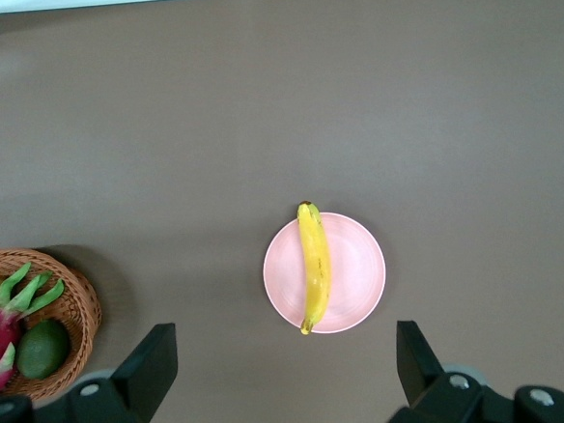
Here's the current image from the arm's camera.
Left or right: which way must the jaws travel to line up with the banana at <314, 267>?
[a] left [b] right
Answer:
b
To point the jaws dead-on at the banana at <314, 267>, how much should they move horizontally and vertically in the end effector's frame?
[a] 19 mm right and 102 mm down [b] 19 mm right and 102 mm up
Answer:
a
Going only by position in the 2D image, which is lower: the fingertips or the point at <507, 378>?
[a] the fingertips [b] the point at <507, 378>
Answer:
b
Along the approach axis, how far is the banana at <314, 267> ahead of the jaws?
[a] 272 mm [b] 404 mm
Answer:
b
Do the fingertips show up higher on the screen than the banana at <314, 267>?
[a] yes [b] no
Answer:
b
